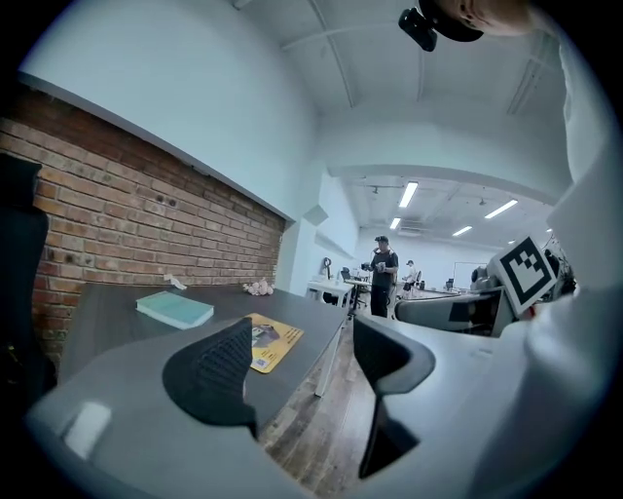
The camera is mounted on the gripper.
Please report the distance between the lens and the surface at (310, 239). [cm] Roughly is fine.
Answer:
175 centimeters
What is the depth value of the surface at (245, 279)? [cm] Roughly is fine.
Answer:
115 centimeters
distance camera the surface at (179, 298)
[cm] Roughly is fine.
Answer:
46 centimeters
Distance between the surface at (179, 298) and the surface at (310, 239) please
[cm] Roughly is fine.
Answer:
142 centimeters
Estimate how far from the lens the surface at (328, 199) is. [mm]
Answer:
1704 millimeters
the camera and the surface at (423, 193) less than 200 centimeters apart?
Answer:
no
